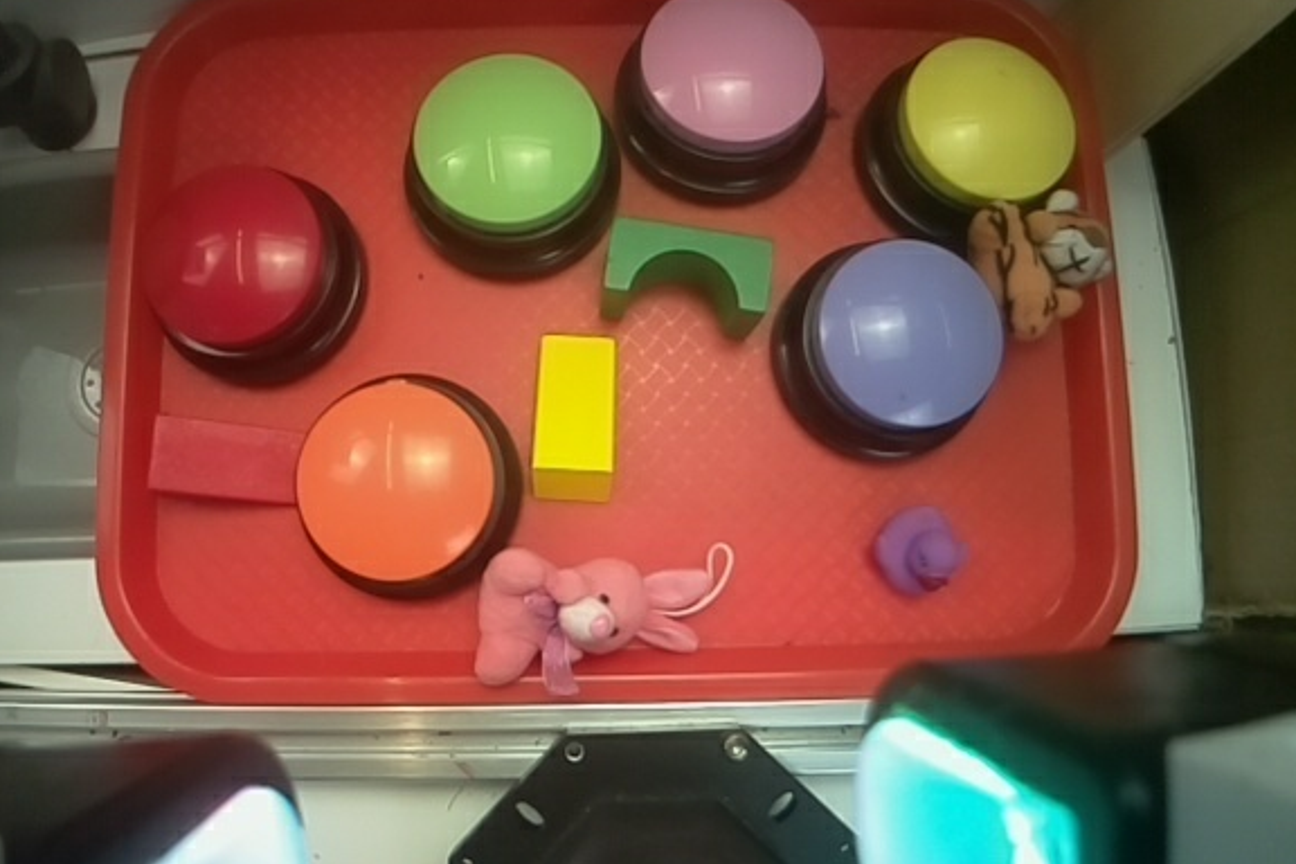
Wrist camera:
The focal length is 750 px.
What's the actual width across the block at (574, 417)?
The block at (574, 417) is roughly 3.1 cm across.
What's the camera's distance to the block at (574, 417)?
From the viewpoint of this photo, the block at (574, 417) is 27.8 cm away.
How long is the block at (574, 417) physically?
Along its longest axis, the block at (574, 417) measures 6.4 cm.
